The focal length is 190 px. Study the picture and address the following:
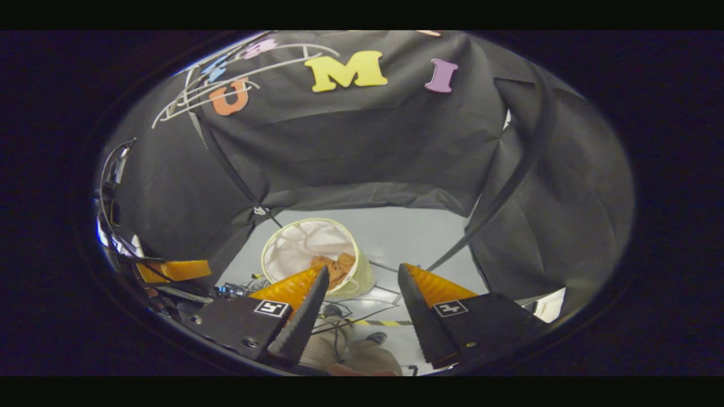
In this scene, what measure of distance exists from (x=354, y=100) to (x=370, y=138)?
29.3 cm

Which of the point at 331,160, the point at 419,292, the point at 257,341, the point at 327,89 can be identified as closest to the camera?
the point at 257,341

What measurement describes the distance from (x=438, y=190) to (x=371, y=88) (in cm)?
88.0

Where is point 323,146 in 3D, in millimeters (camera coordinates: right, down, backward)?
(-218, -557, -1125)

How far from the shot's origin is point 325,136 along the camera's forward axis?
1.05m

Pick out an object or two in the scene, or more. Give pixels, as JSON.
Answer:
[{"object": "hamper", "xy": [362, 277]}]

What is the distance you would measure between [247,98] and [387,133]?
0.85 meters

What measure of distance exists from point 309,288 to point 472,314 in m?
0.11

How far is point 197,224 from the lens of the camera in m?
1.00

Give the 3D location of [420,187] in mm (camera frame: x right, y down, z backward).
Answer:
(462, -278, -1270)

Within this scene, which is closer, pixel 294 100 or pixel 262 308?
pixel 262 308

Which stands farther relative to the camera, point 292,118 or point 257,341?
point 292,118

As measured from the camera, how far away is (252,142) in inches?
35.19

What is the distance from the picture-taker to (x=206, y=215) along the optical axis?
102.4 centimetres

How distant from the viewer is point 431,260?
1053 millimetres

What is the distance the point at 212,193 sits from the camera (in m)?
0.95

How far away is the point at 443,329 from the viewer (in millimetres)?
66

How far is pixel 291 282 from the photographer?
0.418 ft
